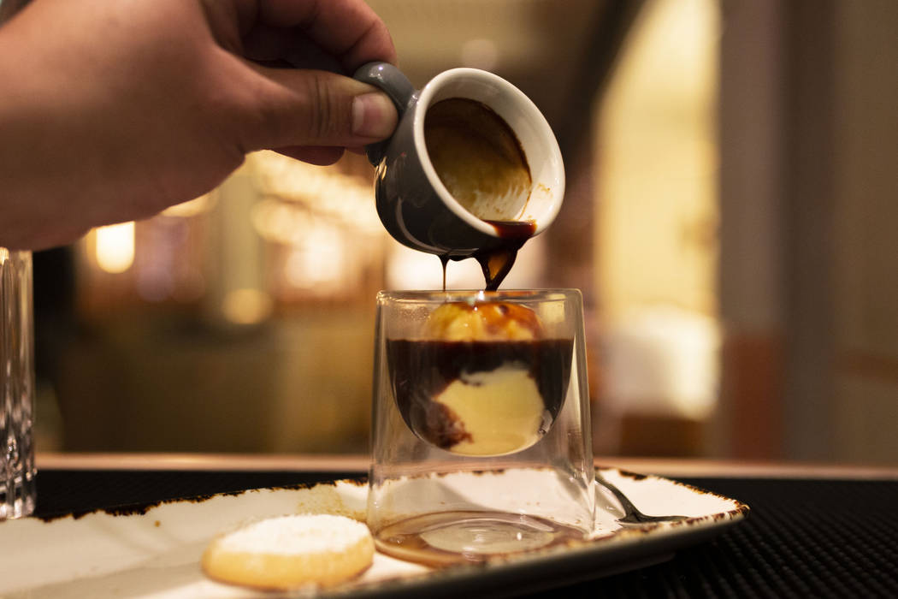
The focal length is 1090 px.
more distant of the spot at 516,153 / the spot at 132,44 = the spot at 516,153
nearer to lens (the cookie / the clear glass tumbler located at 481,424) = the cookie
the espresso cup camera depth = 13.0 inches
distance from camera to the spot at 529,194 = 14.4 inches
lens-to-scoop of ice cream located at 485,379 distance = 13.7 inches
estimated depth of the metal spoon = 14.3 inches
